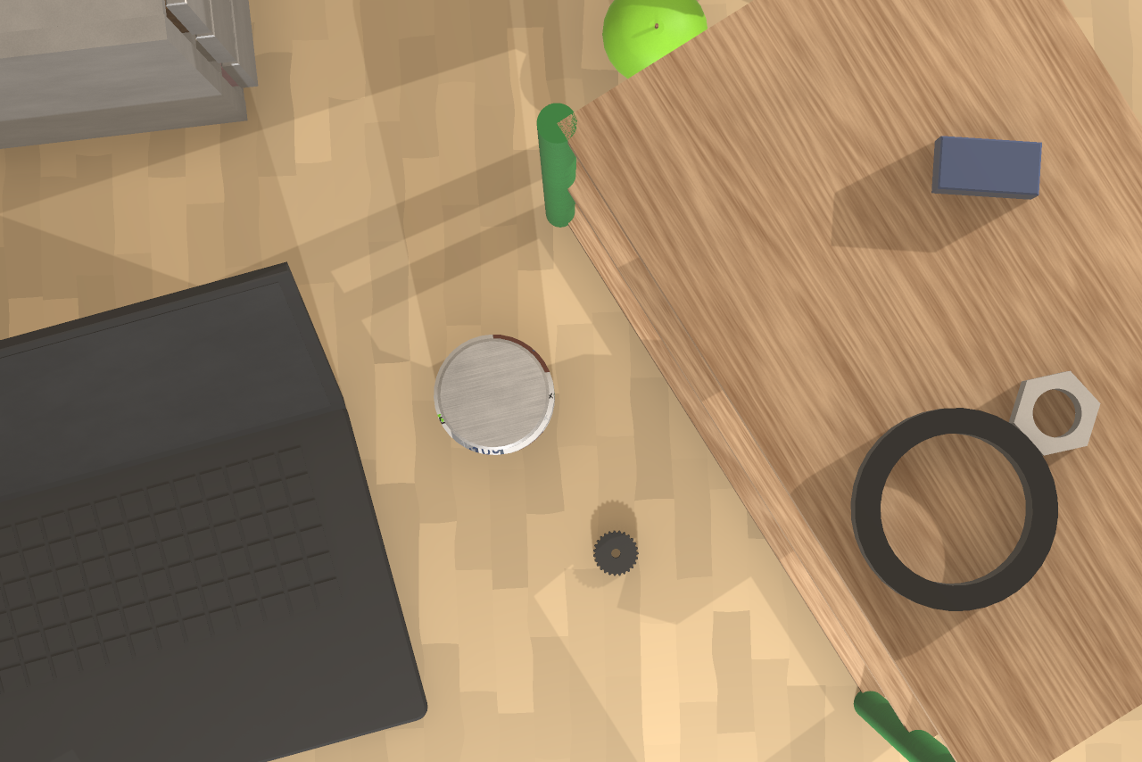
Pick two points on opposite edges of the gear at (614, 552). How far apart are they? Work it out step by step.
Actual size ~ 3.0 cm
Opposite edges: (594, 549), (637, 557)
Size in the image = sqrt((637 - 594)**2 + (557 - 549)**2) = 44 px
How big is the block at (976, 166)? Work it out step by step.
Actual size ~ 5.3 cm
Opposite edges: (933, 164), (1040, 171)
Size in the image = sqrt((1040 - 933)**2 + (171 - 164)**2) = 107 px
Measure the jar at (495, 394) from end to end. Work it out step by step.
Actual size ~ 8.0 cm
Opposite edges: (434, 394), (554, 394)
Size in the image = 554 - 434 = 120 px
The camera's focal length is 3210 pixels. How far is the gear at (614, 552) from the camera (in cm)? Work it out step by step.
Distance = focal length * actual size / size in the image = 3210 * 3.0 / 44 = 218.9 cm
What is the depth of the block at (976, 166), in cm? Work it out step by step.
Distance = focal length * actual size / size in the image = 3210 * 5.3 / 107 = 159.0 cm
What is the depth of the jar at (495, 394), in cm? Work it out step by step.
Distance = focal length * actual size / size in the image = 3210 * 8.0 / 120 = 214.0 cm
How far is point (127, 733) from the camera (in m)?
2.24
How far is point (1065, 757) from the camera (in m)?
2.25
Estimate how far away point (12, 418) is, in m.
2.14
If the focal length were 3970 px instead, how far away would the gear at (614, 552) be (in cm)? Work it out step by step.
Distance = focal length * actual size / size in the image = 3970 * 3.0 / 44 = 270.7 cm
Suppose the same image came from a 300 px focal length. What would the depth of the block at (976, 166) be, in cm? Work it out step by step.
Distance = focal length * actual size / size in the image = 300 * 5.3 / 107 = 14.9 cm
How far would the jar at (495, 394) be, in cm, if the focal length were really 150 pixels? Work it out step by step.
Distance = focal length * actual size / size in the image = 150 * 8.0 / 120 = 10.0 cm
